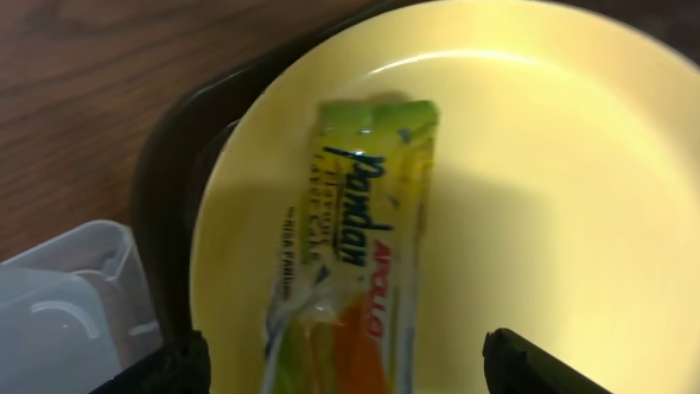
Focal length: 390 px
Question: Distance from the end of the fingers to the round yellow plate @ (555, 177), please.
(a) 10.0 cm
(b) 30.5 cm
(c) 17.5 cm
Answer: a

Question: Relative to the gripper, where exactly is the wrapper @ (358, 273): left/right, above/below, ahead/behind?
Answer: Right by 0.5 cm, up by 0.2 cm, forward by 3.1 cm.

